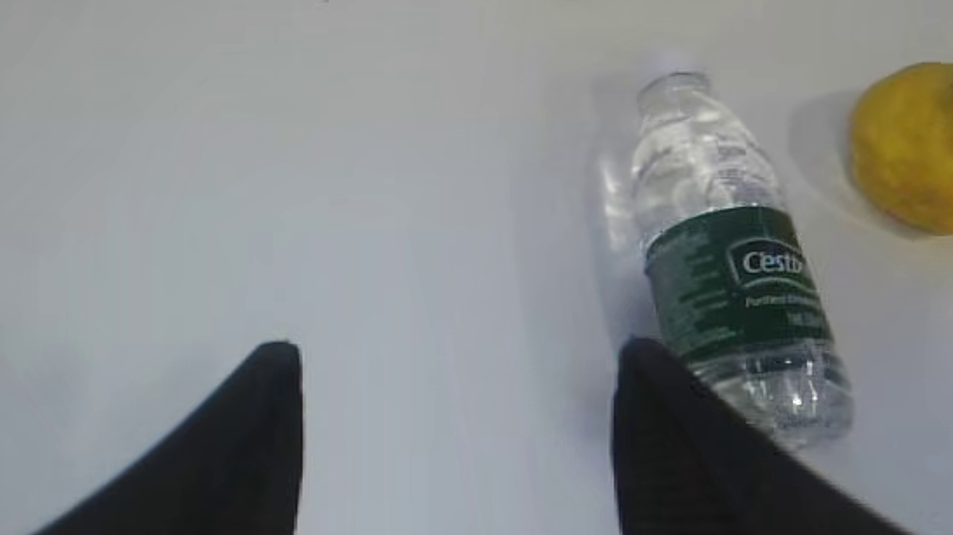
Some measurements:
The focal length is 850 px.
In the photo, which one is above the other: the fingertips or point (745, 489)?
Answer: The fingertips appear above point (745, 489) in the photo.
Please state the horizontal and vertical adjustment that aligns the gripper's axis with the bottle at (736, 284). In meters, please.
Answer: Go 0.107 m to the right and 0.079 m down.
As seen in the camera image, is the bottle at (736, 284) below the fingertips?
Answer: No.
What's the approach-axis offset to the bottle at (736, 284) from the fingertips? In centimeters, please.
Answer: The bottle at (736, 284): 18.3 cm.
